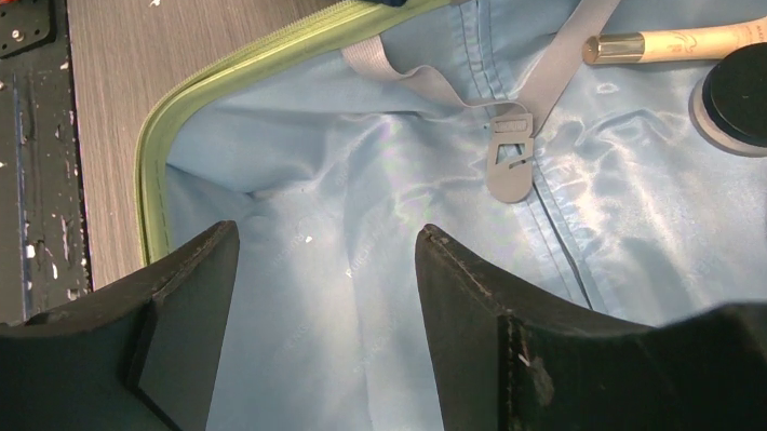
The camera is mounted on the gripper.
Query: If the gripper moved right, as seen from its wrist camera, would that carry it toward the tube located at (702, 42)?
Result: Yes
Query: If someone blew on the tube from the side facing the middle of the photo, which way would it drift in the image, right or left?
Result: Right
